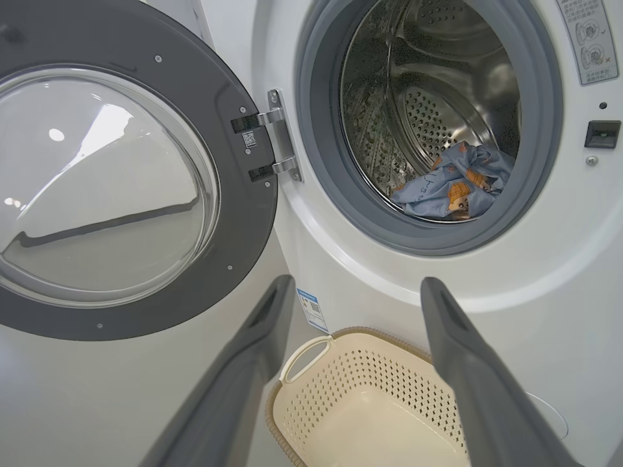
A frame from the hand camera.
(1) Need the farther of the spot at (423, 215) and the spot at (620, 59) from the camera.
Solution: spot at (423, 215)
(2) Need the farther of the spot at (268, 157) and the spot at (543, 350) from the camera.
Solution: spot at (268, 157)
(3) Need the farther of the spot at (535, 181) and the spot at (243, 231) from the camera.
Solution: spot at (243, 231)
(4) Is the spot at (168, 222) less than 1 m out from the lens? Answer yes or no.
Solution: Yes.
